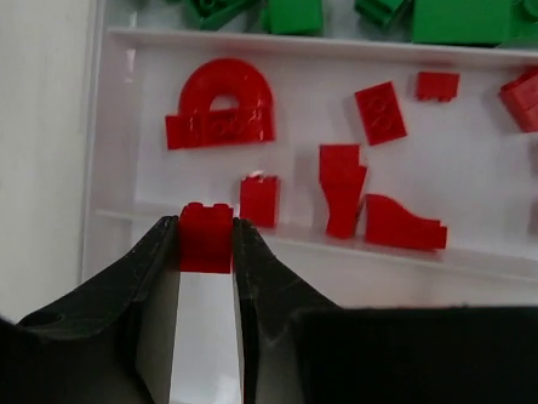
1. What length does the small red lego at pixel (377, 102) have? I need it in inches.
1
2. please estimate depth for the green block at pixel (217, 0)
I need it in inches.
8
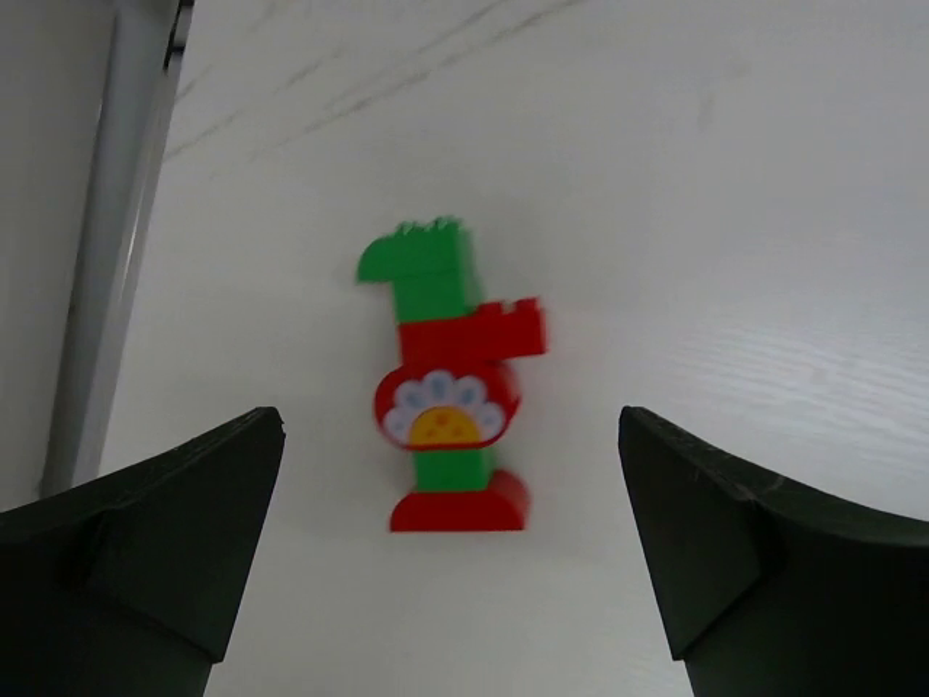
3. please estimate depth for the green block at pixel (443, 471)
I need it in inches.
10
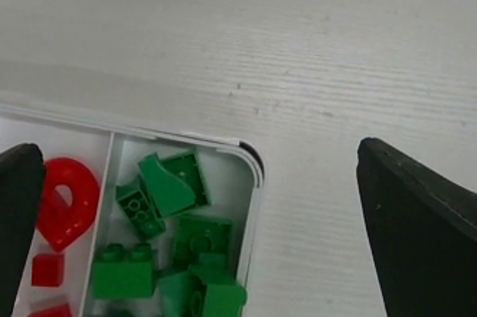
4. please estimate depth for the green block at pixel (121, 271)
I need it in inches.
12
